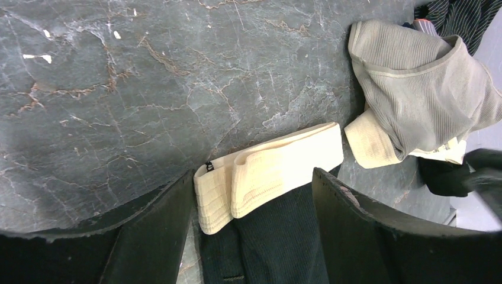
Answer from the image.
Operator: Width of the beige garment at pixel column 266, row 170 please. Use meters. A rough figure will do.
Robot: 0.04 m
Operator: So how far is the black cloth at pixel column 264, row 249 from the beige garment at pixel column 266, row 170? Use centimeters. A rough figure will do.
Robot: 5 cm
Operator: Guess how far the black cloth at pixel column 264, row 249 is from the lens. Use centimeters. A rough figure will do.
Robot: 17 cm
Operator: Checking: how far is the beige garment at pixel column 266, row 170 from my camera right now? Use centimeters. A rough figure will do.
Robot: 17 cm
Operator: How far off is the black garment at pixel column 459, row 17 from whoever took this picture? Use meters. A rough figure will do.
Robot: 0.44 m
